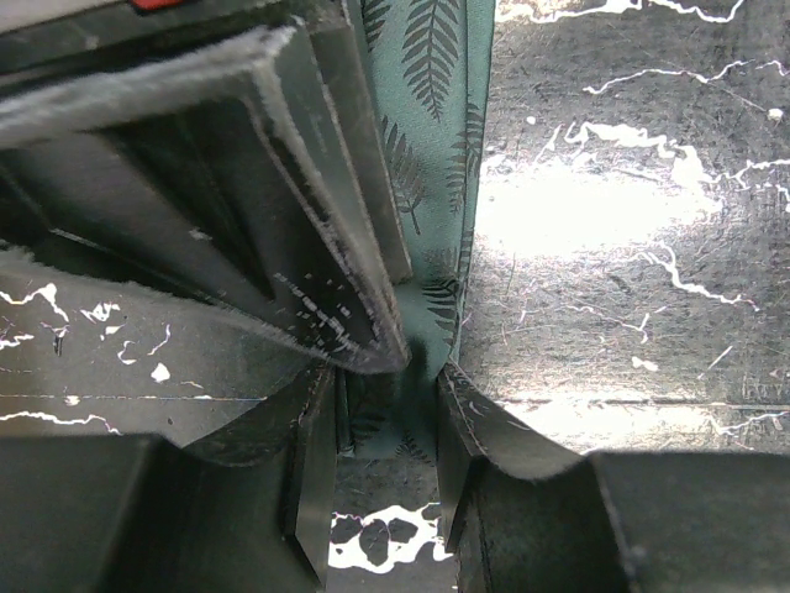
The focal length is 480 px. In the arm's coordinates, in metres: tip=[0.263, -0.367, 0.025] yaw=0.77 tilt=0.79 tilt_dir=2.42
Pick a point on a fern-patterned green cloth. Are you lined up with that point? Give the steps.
Fern-patterned green cloth: pixel (428, 46)
Where the gripper would land, going straight down: (394, 354)
Offset right in the picture ≈ 0.010 m
Offset up in the picture ≈ 0.096 m
Picture right, in the arm's axes = (cos(yaw), sin(yaw)) = (cos(0.77), sin(0.77)) = (0.718, 0.696)
Picture up, in the arm's axes = (-sin(yaw), cos(yaw)) = (-0.696, 0.718)
Move = offset right × picture right + offset up × picture up = 0.010 × (0.718, 0.696) + 0.096 × (-0.696, 0.718) = (-0.060, 0.076) m
Target = tip + move = (0.263, -0.367) + (-0.060, 0.076) = (0.203, -0.291) m
Length of the move = √((-0.060)² + 0.076²) = 0.097 m
Lined up (within 0.02 m)? 0.097 ≥ 0.02, so no
